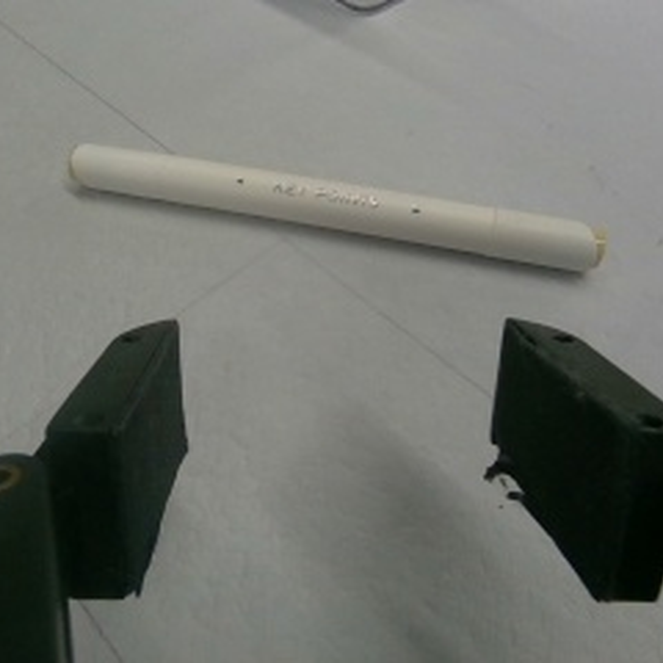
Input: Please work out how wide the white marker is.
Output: About 1.2 cm
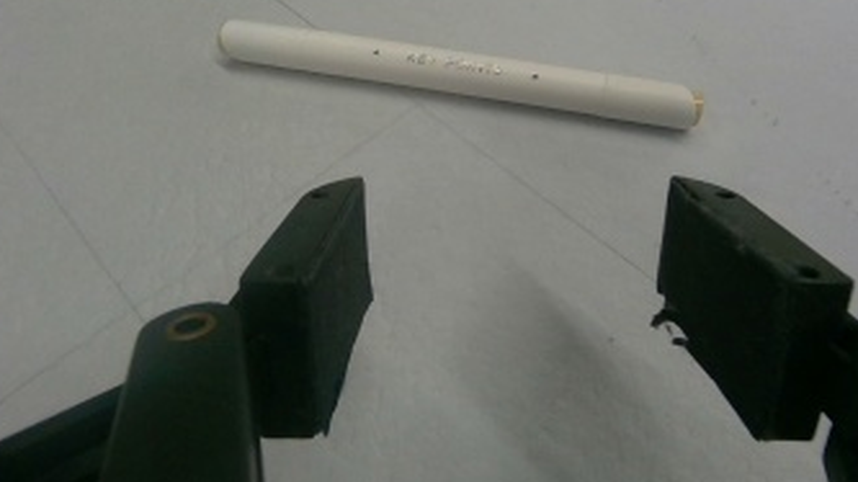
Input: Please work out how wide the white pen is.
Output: About 1.2 cm
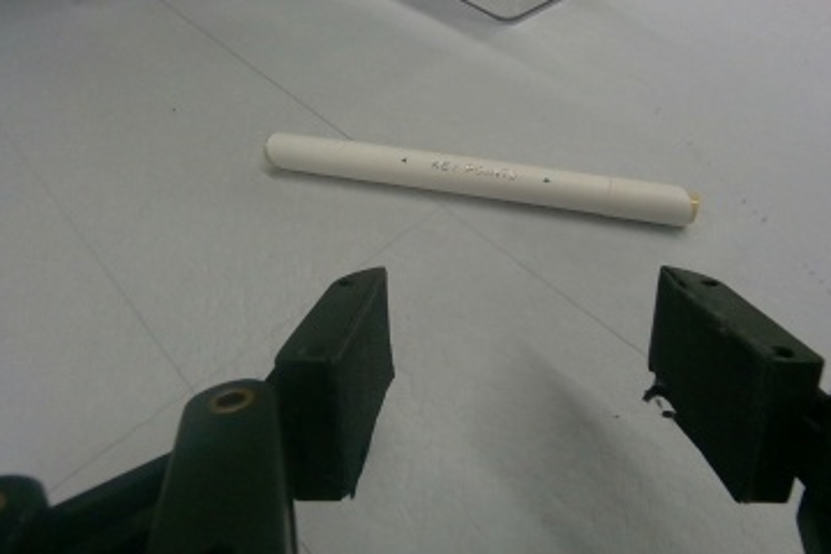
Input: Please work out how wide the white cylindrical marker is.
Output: About 1.2 cm
